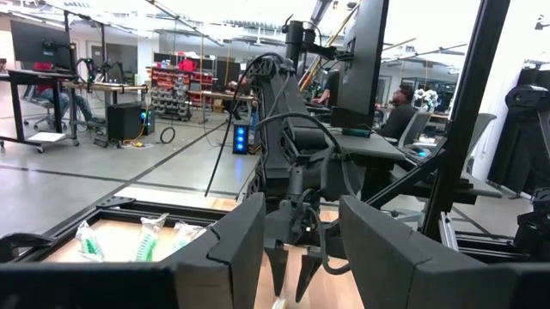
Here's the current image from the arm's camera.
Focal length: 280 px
1. What depth does the camera see point (383, 256) at, in cm? Format: JSON
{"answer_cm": 7}
2. how far is point (235, 69) from point (165, 227) in real life
I need it in cm. Format: JSON
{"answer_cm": 433}
3. distance camera point (44, 206)
I need it in cm. Format: JSON
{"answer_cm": 208}
4. Let me know the depth of point (47, 141). I need it in cm. Format: JSON
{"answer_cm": 321}
5. Work out how far point (44, 206) is from point (58, 67). I need it in cm. Format: JSON
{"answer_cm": 195}
6. is point (165, 227) behind point (434, 21) depth-wise
Format: JSON
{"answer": false}
7. From where the camera is, is point (235, 69) the more distant one compared to point (58, 67)? Format: JSON
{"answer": true}
